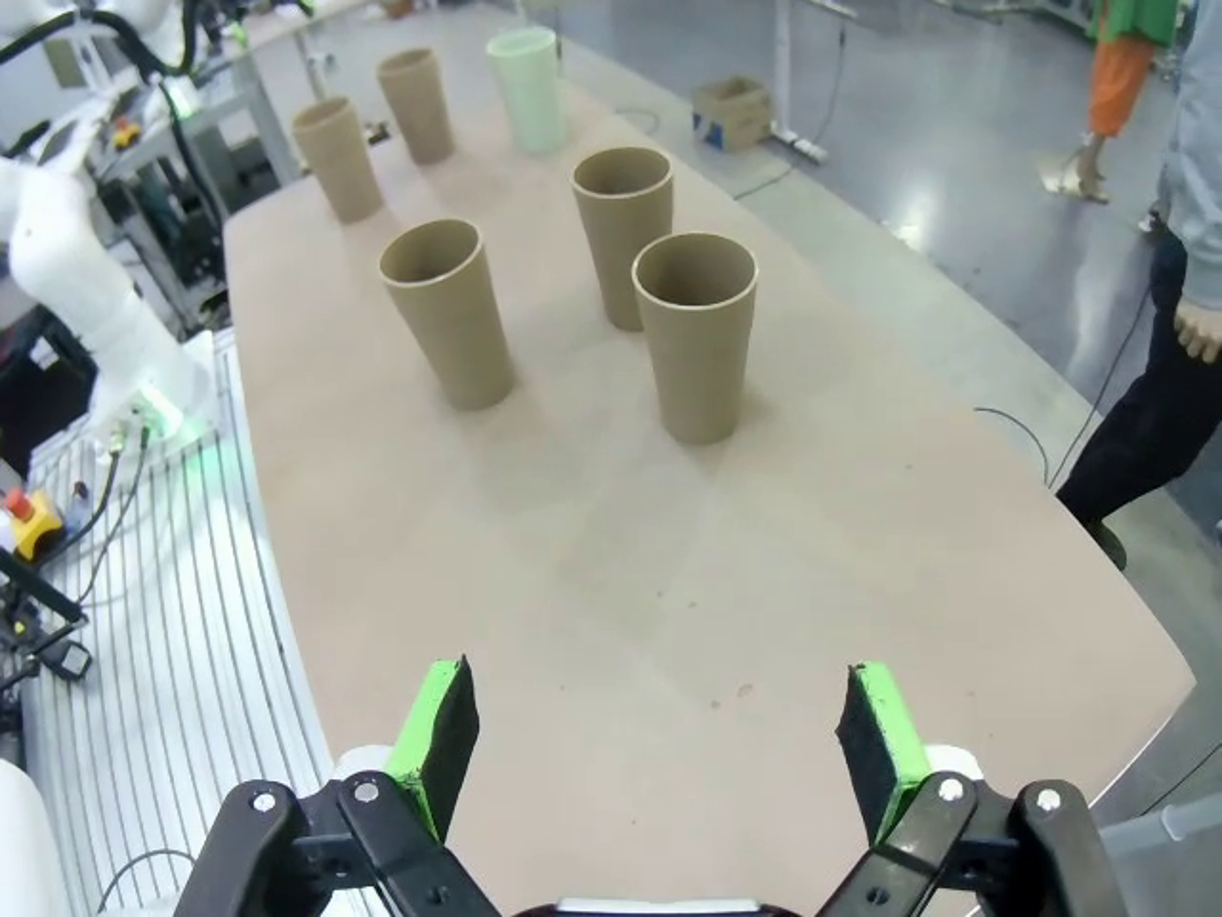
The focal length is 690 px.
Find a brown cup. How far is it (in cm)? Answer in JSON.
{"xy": [413, 258], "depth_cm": 53.7}
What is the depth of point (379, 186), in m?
0.850
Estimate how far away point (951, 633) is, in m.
0.442
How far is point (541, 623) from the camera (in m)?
0.492
